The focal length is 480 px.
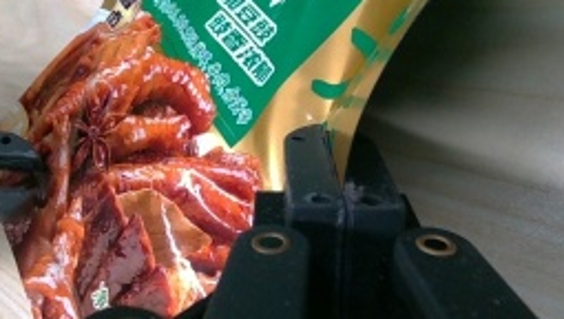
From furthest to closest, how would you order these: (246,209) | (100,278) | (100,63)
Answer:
(100,63)
(100,278)
(246,209)

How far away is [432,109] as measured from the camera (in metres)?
0.12

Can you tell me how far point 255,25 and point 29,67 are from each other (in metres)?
0.14

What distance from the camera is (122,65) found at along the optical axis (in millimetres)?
148

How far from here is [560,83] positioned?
0.10 metres

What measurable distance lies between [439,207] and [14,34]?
203 millimetres

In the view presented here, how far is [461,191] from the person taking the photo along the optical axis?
4.28 inches

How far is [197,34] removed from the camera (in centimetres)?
12.7

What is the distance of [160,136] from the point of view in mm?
125

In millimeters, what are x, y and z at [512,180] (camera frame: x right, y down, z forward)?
(49, 4, 104)

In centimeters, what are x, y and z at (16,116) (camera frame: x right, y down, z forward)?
(-10.7, -1.7, 19.0)

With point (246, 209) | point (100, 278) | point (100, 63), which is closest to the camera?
point (246, 209)

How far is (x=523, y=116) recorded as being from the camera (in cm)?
10.6

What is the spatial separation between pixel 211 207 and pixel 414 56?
63mm

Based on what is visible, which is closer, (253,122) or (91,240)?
(253,122)

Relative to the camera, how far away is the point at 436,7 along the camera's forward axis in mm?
121

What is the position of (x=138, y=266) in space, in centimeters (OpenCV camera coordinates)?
(-3.4, 2.5, 11.5)

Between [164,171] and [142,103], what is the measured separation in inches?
1.09

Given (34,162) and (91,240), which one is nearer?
(91,240)

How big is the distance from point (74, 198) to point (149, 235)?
1.94 inches

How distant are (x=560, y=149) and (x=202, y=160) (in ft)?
0.26

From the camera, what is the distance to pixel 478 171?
4.24 inches

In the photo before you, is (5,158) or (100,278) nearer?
(100,278)
